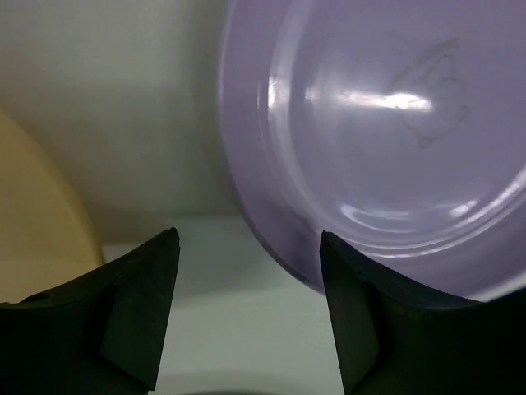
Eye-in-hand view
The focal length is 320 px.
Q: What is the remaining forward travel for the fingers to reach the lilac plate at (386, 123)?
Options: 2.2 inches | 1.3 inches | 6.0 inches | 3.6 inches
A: 1.3 inches
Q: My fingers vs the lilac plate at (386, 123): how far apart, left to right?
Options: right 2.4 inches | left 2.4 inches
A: right 2.4 inches
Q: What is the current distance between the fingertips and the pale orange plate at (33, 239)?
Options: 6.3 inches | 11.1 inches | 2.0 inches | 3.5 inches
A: 3.5 inches
